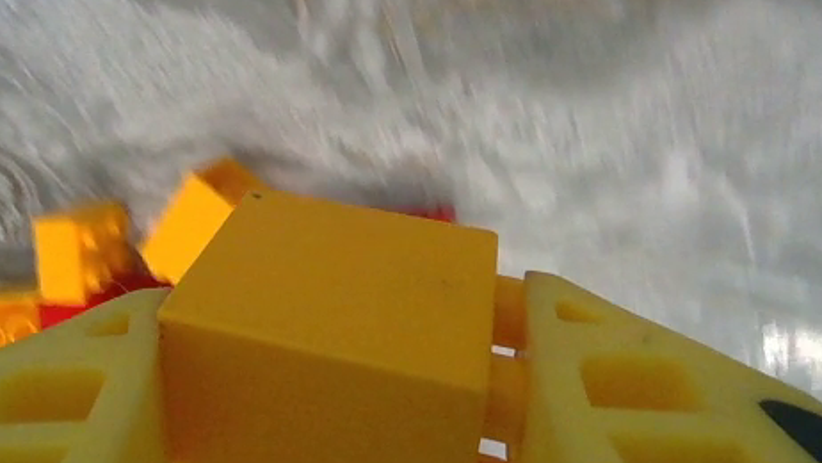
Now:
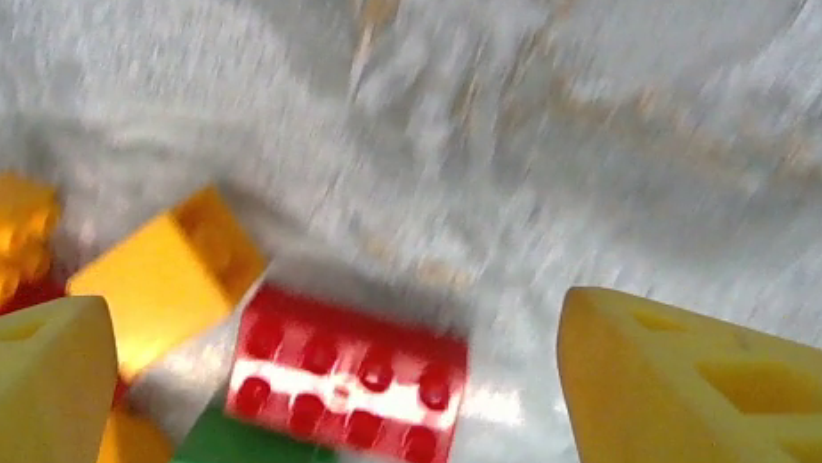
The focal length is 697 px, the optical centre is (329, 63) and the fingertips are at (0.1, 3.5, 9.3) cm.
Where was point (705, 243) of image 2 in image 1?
[599, 67]
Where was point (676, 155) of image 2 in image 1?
[552, 8]
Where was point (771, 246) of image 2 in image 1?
[647, 51]
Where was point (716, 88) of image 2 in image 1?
out of view
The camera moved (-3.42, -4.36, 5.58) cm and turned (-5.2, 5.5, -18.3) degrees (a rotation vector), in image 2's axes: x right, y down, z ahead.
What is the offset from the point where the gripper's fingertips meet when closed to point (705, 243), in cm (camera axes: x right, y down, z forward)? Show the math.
Same point in image 1: (599, 67)
Lens distortion: small
Without the rotation = (599, 67) rotated by (5.2, -5.5, 18.3) degrees = (521, 77)
Shift in x = 521 - 705 = -184 px
Pixels from centre = 521 - 329 = 192 px
Depth = (focal length * move right - pixels from centre * move ahead) / shift = (697 * (-3.42) - 192 * 5.58) / (-184) = (-2383.74 - 1071.36) / (-184) = -3455.1 / (-184) = 18.8 cm
Right of the camera = (x - centre x) * depth / focal length = (705 - 329) * 18.8 / 697 = 10.1 cm
Down from the camera = (y - centre y) * depth / focal length = (243 - 63) * 18.8 / 697 = 4.9 cm
Offset = (right, down, depth) - fingertips = (10.1, 4.9, 18.8) - (0.1, 3.5, 9.3) = (10.0, 1.4, 9.5) cm
Would closing now pinch that exact spot? no
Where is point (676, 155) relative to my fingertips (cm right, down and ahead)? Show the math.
Same point in image 1: (552, 8)
Lens distortion: small
Without the rotation = (552, 8) rotated by (5.2, -5.5, 18.3) degrees = (498, 8)
Shift in x = 498 - 676 = -178 px
Pixels from centre = 498 - 329 = 169 px
Depth = (focal length * move right - pixels from centre * move ahead) / shift = (697 * (-3.42) - 169 * 5.58) / (-178) = (-2383.74 - 943.02) / (-178) = -3326.76 / (-178) = 18.7 cm
Right of the camera = (x - centre x) * depth / focal length = (676 - 329) * 18.7 / 697 = 9.3 cm
Down from the camera = (y - centre y) * depth / focal length = (155 - 63) * 18.7 / 697 = 2.5 cm
Offset = (right, down, depth) - fingertips = (9.3, 2.5, 18.7) - (0.1, 3.5, 9.3) = (9.2, -1.0, 9.4) cm
Would closing now pinch that exact spot? no
